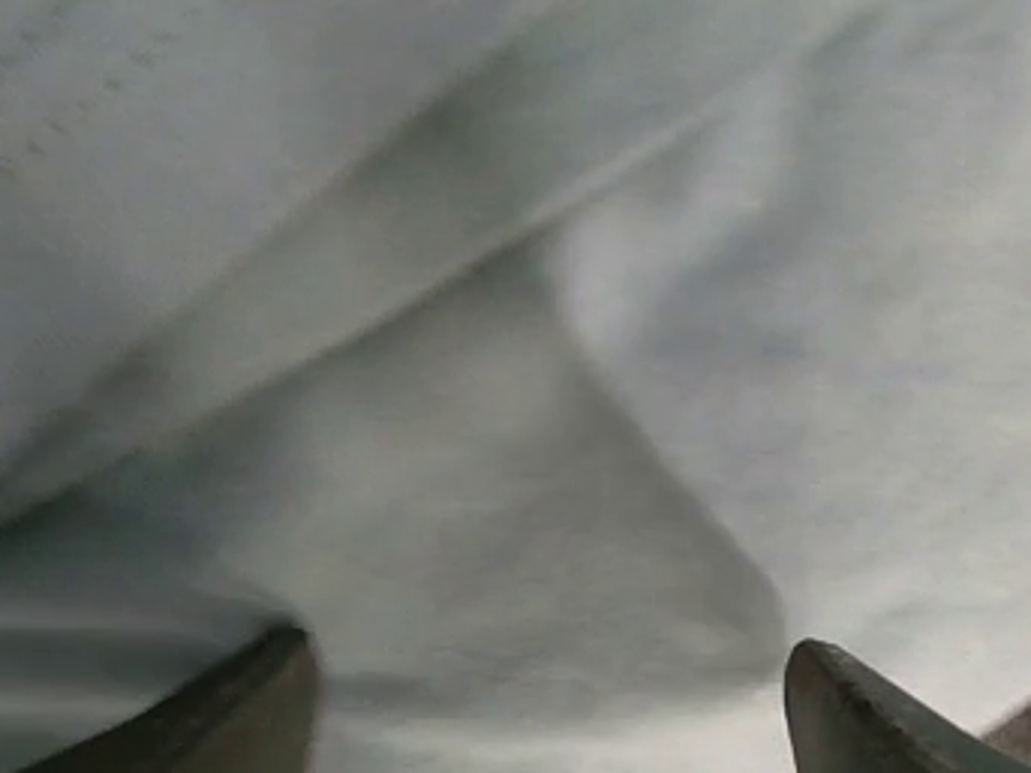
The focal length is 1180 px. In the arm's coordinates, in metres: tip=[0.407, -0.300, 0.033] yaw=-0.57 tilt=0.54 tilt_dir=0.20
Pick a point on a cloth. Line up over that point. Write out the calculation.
Cloth: pixel (578, 245)
Going straight down, the gripper lands at: (536, 651)
Error right in the picture ≈ 0.003 m
Error up in the picture ≈ 0.053 m
Picture right, in the arm's axes = (cos(yaw), sin(yaw)) = (cos(-0.57), sin(-0.57)) = (0.842, -0.540)
Picture up, in the arm's axes = (-sin(yaw), cos(yaw)) = (0.540, 0.842)
Move = error right × picture right + error up × picture up = 0.003 × (0.842, -0.540) + 0.053 × (0.540, 0.842) = (0.031, 0.043) m
Target = tip + move = (0.407, -0.300) + (0.031, 0.043) = (0.438, -0.257) m
Length of the move = √(0.031² + 0.043²) = 0.053 m
Already lined up (within 0.02 m)? 0.053 ≥ 0.02, so no
